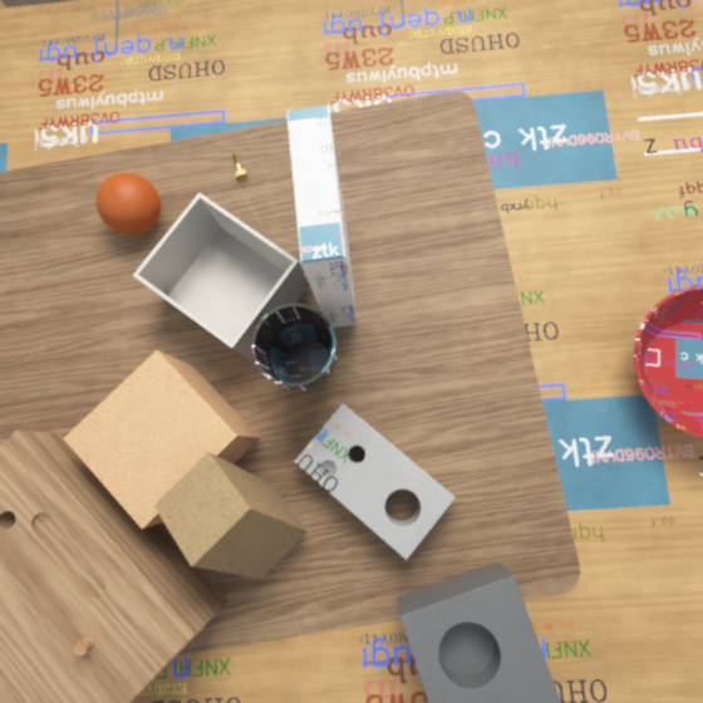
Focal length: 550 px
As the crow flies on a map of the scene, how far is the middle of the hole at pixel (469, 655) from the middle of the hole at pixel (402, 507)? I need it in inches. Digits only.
3

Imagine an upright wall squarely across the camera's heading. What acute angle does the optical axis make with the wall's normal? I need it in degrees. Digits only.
79

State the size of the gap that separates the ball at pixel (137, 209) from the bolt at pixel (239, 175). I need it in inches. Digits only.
2

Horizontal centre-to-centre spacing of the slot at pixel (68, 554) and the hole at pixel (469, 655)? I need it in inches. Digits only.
9

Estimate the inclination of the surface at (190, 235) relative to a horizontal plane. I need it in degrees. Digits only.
90

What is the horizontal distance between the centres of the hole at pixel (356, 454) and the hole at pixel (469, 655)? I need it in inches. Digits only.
5

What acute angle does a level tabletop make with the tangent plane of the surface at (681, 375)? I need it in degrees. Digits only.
0

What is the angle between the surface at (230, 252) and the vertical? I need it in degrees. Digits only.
90

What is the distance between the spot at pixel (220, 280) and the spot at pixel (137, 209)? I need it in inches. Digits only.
3

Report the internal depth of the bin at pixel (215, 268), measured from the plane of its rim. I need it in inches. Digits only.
2

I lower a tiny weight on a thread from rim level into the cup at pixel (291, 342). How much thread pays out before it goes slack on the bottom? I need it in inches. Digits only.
3

